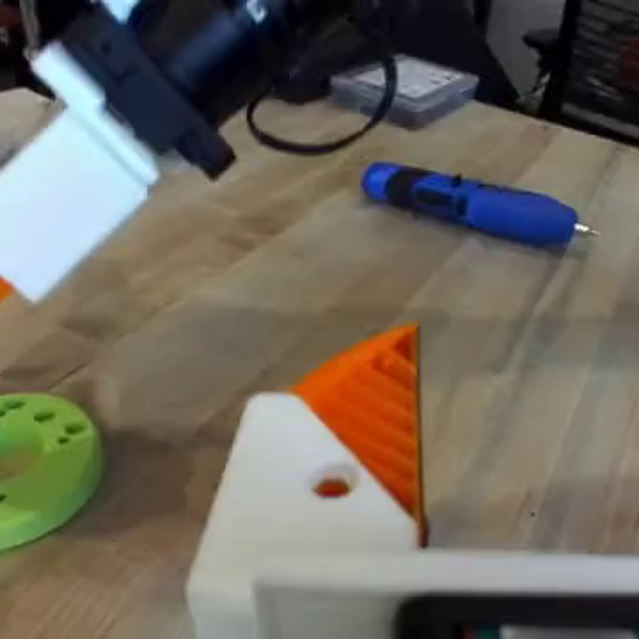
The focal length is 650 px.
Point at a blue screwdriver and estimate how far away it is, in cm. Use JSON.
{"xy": [520, 215], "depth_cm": 59.0}
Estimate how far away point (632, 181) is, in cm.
77.4
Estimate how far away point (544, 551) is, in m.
0.338
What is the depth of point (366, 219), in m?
0.608
